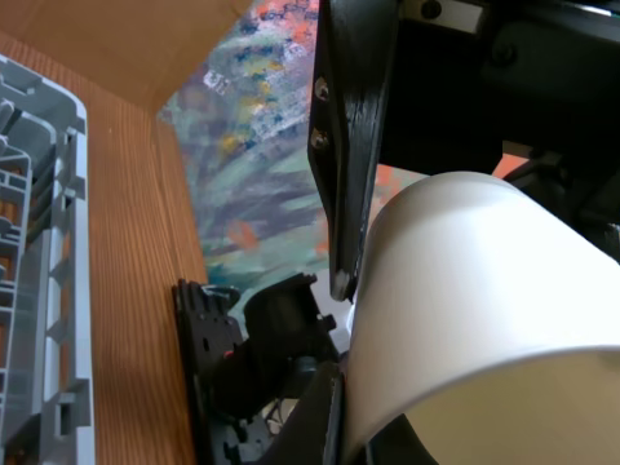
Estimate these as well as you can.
Say which is more distant from the camera: the spot at pixel (403, 434) or the spot at pixel (49, 261). Reply in plain English. -> The spot at pixel (49, 261), it's more distant.
Guess how far the spot at pixel (271, 65) is from the lens. Reply in plain English. -> Somewhere near 0.775 m.
What distance separates the spot at pixel (195, 198) from the camera? Reply in plain English. -> About 0.936 m from the camera.
Depth of the spot at pixel (255, 441) from the viewer? Reply in plain English. -> It's about 0.405 m away.
Give an estimate of the distance between the spot at pixel (49, 261) and the spot at pixel (255, 441). Reply in plain English. -> That's roughly 0.240 m.
Depth of the spot at pixel (540, 284) from the viewer? Reply in plain English. -> 0.065 m from the camera.
